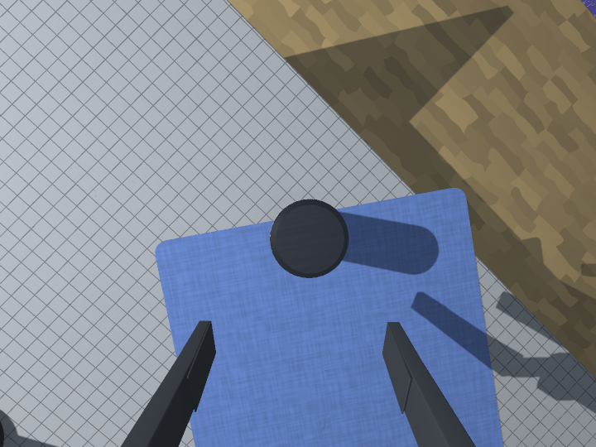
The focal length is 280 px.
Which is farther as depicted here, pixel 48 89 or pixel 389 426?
pixel 389 426

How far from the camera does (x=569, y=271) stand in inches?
53.15

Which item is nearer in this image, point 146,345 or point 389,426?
point 146,345

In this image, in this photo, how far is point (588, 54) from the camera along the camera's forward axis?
1.31 metres

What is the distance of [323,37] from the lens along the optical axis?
4.031 feet

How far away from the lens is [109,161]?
0.30m

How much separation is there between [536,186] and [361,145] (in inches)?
57.48

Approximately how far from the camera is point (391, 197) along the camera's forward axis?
1.063 feet

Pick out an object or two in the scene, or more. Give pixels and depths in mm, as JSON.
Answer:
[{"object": "can", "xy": [309, 238], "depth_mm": 182}]

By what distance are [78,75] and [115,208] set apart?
0.474ft

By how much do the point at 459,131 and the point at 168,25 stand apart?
52.71 inches

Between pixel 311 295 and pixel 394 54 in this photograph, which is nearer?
pixel 311 295

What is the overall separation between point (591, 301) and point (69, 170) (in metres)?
2.04

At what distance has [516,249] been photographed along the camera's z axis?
132.8 centimetres

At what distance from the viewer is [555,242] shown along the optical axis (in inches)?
52.73

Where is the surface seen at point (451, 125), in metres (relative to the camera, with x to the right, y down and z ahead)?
(0.705, -0.451, 1.282)

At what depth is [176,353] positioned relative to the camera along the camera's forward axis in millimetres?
313

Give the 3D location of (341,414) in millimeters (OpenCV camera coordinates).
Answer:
(51, 224, 328)
